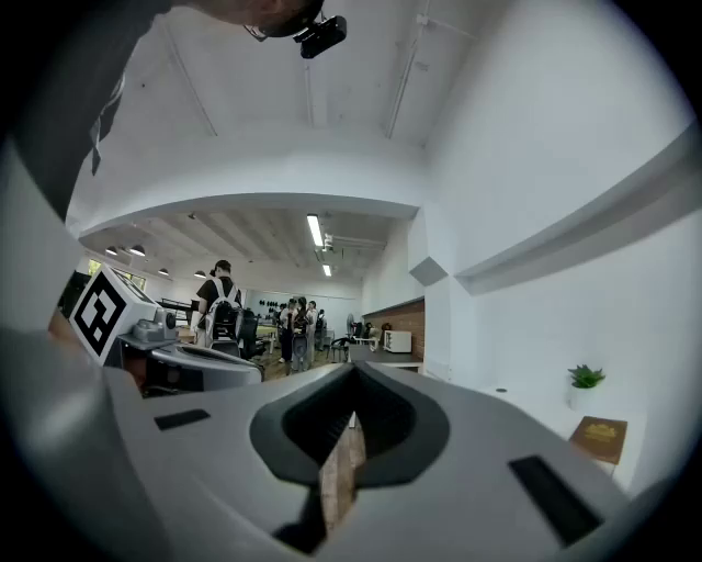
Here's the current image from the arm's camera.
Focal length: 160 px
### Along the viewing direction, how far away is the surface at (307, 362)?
I'd say 326.9 cm.

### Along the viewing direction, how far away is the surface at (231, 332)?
I'd say 137.4 cm.

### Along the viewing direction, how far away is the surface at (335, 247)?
I'd say 371.6 cm.

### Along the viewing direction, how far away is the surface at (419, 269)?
I'd say 134.8 cm.

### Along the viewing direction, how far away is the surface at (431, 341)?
I'd say 123.5 cm.

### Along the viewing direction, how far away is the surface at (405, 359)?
I'd say 164.9 cm.

